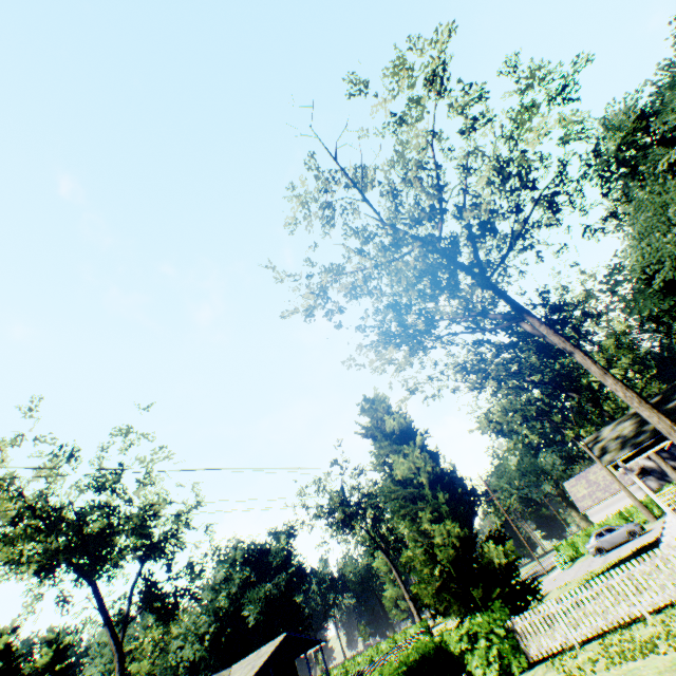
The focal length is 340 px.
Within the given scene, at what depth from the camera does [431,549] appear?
20219 mm

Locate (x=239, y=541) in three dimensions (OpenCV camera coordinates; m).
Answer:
(-17.39, 35.79, 59.50)

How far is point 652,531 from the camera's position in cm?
2742

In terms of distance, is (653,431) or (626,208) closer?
(653,431)

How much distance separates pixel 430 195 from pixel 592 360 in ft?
33.0

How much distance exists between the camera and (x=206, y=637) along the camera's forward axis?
1863 inches

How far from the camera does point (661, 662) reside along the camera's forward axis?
7.89 metres

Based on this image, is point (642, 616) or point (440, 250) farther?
point (440, 250)

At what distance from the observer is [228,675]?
3853cm

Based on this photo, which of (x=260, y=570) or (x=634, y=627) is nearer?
(x=634, y=627)

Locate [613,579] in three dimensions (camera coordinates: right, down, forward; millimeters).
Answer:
(9368, 8217, 11508)

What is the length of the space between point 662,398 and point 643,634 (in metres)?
17.2

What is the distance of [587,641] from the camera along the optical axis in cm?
1170

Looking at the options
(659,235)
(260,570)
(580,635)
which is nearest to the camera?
(580,635)

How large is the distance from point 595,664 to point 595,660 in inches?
10.9

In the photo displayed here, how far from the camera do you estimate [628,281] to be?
29281mm

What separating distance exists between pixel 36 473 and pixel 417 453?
2572cm

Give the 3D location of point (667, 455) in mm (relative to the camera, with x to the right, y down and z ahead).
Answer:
(44139, 15799, 45344)

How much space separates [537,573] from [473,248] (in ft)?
171

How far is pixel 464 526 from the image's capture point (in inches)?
790

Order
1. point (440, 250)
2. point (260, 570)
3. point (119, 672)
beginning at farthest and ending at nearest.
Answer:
point (260, 570) > point (119, 672) > point (440, 250)

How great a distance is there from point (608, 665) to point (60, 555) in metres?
28.1

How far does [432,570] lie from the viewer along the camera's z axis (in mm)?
18609
